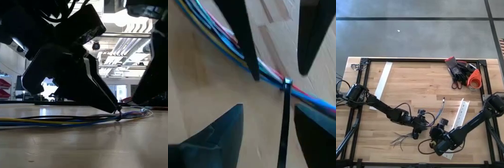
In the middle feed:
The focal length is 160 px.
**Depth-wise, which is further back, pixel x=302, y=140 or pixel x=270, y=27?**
Pixel x=270, y=27 is the more distant one.

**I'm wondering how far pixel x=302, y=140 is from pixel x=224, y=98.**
2.9 inches or so.

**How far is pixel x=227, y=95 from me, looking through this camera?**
It's roughly 5.5 inches from the lens.

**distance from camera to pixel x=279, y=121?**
5.6 inches or so.

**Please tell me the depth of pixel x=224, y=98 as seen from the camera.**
It's roughly 5.5 inches from the lens.

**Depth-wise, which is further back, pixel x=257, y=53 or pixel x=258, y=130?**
pixel x=257, y=53

